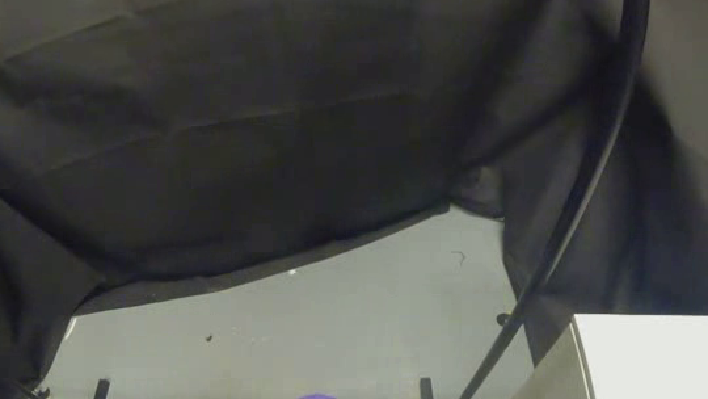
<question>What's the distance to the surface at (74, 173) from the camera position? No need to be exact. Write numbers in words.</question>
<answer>Eighty-nine centimetres.</answer>
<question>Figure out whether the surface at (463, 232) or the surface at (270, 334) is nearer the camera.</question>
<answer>The surface at (270, 334).</answer>
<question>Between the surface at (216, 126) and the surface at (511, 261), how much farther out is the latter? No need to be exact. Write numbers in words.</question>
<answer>Thirty centimetres.</answer>
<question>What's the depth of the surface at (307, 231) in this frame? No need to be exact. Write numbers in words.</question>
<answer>One hundred twenty-seven centimetres.</answer>
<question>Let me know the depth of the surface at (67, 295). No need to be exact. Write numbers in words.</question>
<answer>One hundred eight centimetres.</answer>
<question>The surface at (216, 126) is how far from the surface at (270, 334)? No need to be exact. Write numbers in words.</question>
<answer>Sixty-seven centimetres.</answer>
